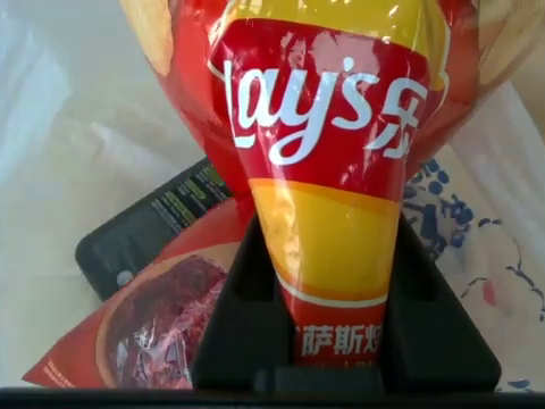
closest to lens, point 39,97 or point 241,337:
point 241,337
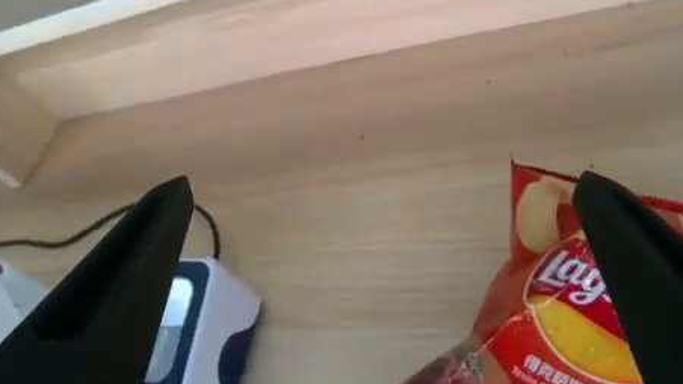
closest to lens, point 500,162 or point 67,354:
point 67,354
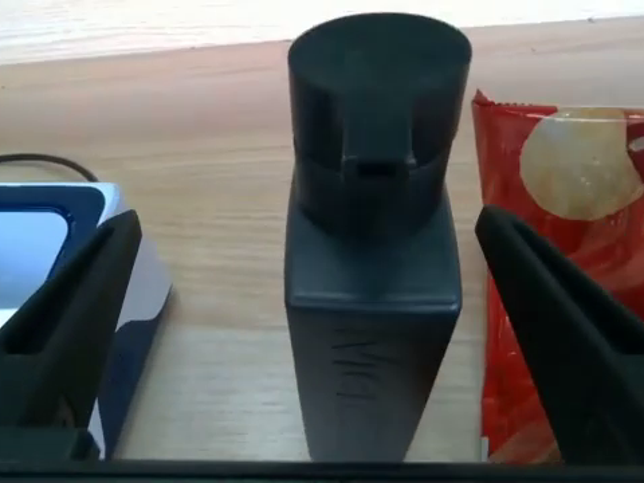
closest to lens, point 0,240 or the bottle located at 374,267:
bottle located at 374,267
